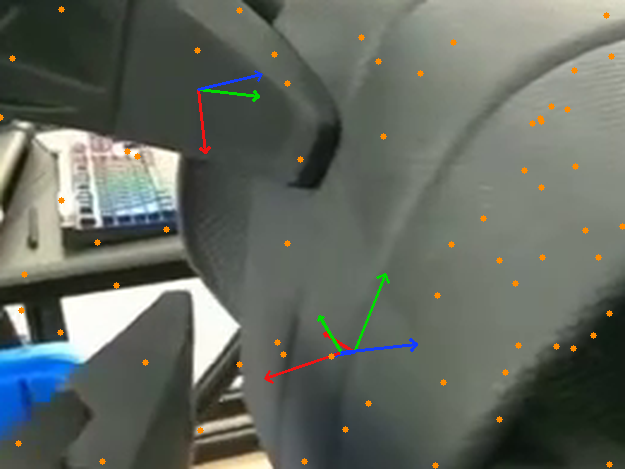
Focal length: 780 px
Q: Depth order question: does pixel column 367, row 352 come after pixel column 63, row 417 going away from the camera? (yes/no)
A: yes
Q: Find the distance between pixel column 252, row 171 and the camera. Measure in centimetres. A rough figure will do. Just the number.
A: 11
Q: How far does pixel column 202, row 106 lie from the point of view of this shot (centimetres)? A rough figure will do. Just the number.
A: 11
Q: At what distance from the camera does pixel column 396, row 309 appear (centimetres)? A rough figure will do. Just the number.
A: 9
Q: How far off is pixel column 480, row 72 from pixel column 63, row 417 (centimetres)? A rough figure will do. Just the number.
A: 6
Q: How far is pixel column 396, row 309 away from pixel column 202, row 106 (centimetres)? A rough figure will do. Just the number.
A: 4
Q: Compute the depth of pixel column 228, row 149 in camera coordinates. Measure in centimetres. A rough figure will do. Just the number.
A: 11
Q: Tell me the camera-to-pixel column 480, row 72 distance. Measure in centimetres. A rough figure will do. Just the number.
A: 9
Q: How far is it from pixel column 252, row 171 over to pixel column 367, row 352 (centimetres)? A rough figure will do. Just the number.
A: 3
